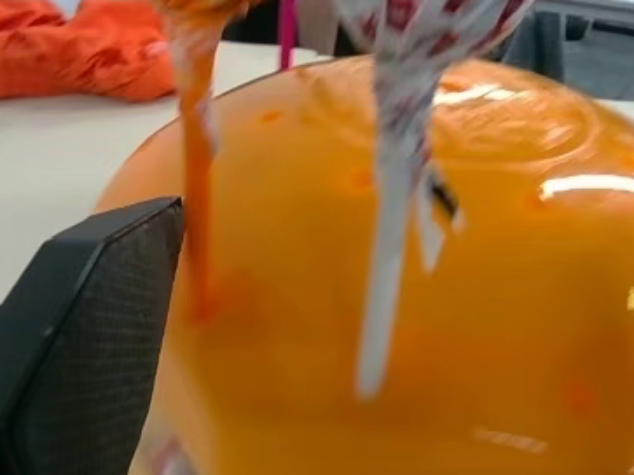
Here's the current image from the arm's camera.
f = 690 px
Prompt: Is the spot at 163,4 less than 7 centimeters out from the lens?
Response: no

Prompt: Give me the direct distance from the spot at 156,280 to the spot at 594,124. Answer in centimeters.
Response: approx. 10.3 centimeters

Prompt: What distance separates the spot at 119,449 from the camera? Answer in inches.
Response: approx. 3.1 inches

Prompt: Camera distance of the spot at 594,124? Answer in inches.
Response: approx. 5.8 inches

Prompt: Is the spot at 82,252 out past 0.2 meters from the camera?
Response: no

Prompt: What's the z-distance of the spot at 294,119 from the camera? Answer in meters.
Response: approx. 0.145 meters

